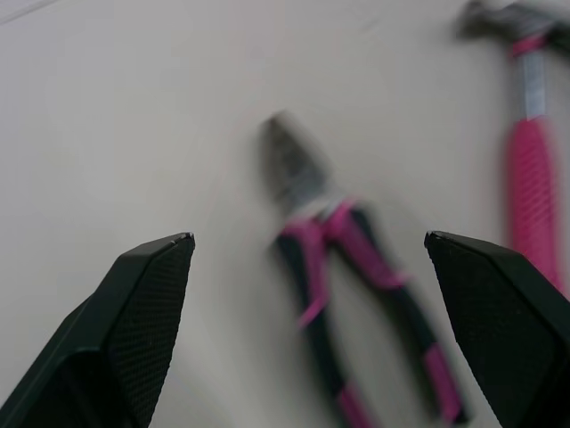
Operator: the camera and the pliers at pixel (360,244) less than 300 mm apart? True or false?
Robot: True.
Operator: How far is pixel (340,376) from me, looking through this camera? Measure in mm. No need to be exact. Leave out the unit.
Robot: 129
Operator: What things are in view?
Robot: Pliers with pink and black handles, a pink-handled hammer, and two dark gripper fingers on a pale surface.
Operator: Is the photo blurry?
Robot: Yes, it is blurry.
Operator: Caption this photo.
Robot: A gripper's dark fingers reach toward hand tools on a pale surface in a blurry view.
